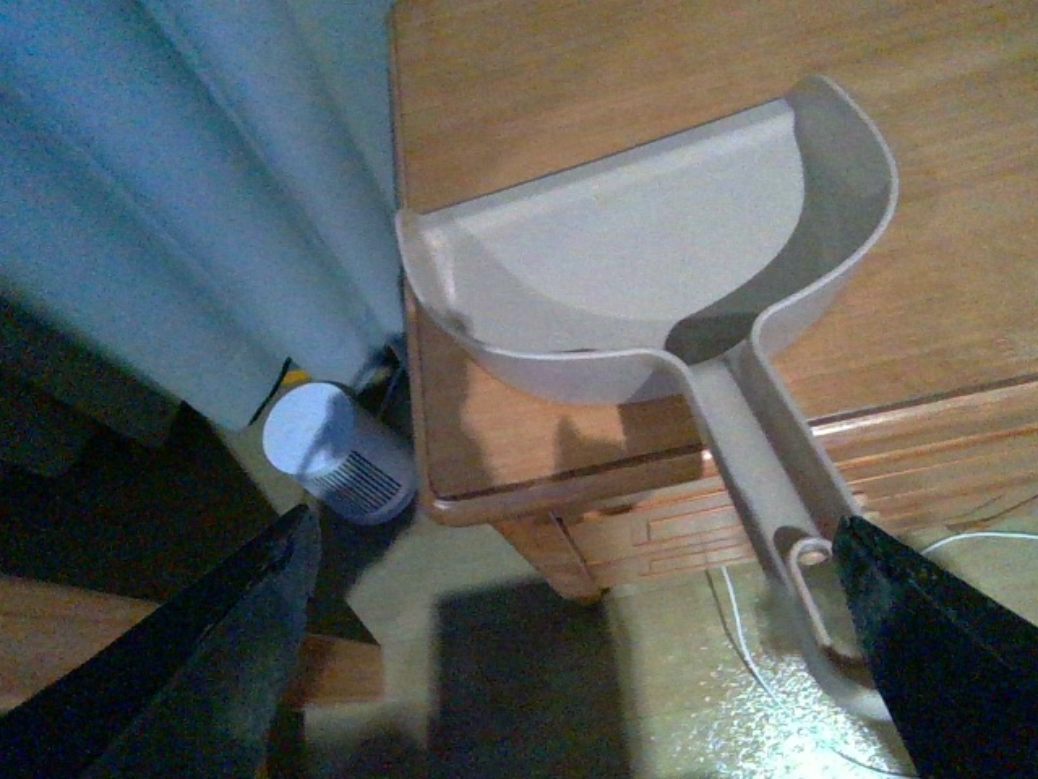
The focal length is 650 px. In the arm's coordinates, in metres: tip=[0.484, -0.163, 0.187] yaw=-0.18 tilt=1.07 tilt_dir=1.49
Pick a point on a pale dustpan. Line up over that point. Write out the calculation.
Pale dustpan: at (649, 244)
Going straight down, the gripper lands at: (631, 745)
Gap right in the picture ≈ 0.033 m
Gap up in the picture ≈ 0.209 m
Picture right, in the arm's axes = (cos(yaw), sin(yaw)) = (cos(-0.18), sin(-0.18)) = (0.984, -0.179)
Picture up, in the arm's axes = (-sin(yaw), cos(yaw)) = (0.179, 0.984)
Move = gap right · picture right + gap up · picture up = 0.033 · (0.984, -0.179) + 0.209 · (0.179, 0.984) = (0.070, 0.200) m
Goal = tip + move = (0.484, -0.163) + (0.070, 0.200) = (0.554, 0.037) m
Distance to move = √(0.070² + 0.200²) = 0.212 m
Lined up already (within 0.02 m)? 0.212 ≥ 0.02, so no
